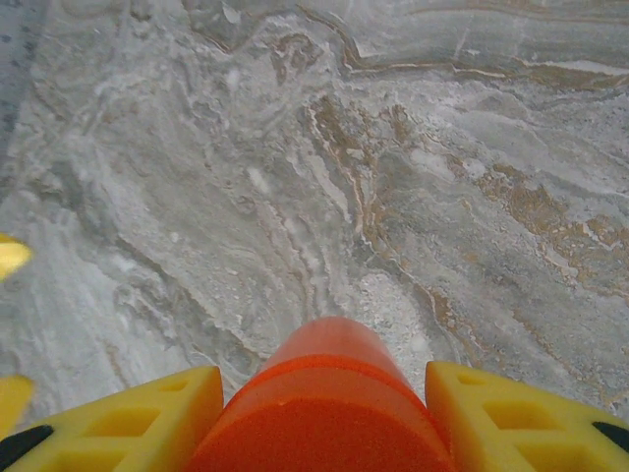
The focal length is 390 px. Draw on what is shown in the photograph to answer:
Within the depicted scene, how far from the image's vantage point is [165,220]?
40.7 centimetres

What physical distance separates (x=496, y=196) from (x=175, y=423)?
0.866 feet

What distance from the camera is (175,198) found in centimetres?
40.4

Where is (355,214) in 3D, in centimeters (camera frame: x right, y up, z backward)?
(3.2, 1.8, -31.6)

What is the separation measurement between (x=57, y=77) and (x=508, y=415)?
638 mm

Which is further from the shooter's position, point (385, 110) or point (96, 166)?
point (96, 166)

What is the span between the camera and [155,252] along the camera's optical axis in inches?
16.15

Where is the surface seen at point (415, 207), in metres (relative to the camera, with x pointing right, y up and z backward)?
(0.077, 0.022, -0.296)

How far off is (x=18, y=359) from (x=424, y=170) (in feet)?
1.842

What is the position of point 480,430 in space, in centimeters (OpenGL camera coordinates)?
(2.6, -3.1, -6.1)

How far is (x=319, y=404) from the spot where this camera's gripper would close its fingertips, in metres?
0.034

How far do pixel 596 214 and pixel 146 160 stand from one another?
418 mm

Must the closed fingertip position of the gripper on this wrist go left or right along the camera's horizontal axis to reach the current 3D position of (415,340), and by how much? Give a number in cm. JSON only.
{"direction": "right", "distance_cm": 7.4}

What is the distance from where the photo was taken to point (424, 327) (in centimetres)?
28.6

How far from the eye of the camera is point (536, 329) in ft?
0.836

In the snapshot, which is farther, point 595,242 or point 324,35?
point 324,35

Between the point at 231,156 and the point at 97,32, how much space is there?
0.942 ft

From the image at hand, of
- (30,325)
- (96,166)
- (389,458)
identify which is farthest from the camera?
(30,325)

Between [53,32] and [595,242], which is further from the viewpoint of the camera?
[53,32]

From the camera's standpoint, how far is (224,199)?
1.233 feet

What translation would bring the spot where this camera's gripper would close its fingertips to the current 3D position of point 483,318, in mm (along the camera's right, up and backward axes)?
(117, -22, -176)

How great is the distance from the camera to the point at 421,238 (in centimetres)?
29.2

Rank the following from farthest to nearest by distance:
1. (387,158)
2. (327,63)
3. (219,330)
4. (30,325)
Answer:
(30,325) > (219,330) > (327,63) > (387,158)

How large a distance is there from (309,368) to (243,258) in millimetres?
295

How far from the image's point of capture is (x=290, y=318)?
335 millimetres

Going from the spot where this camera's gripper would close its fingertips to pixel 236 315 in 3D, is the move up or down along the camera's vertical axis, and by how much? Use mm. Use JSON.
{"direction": "down", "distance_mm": 38}

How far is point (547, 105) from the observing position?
0.860 feet
